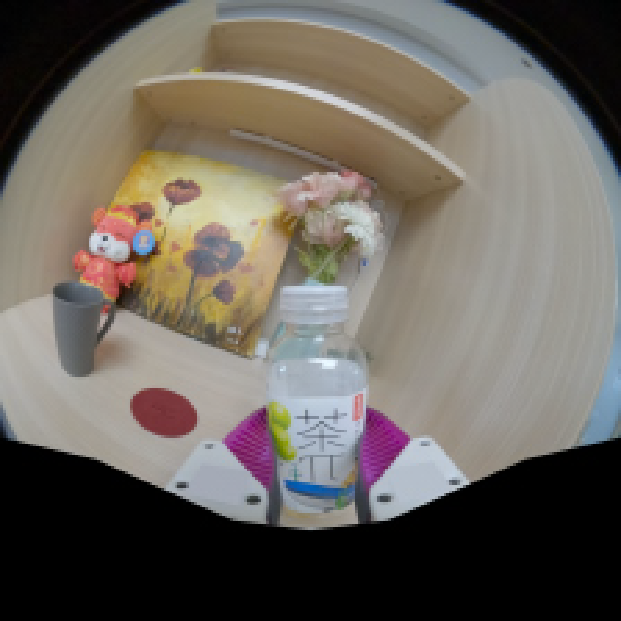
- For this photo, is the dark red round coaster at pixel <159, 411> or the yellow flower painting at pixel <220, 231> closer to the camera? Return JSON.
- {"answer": "dark red round coaster"}
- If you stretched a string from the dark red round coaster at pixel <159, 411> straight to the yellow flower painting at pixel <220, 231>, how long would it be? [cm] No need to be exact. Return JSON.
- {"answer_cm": 38}
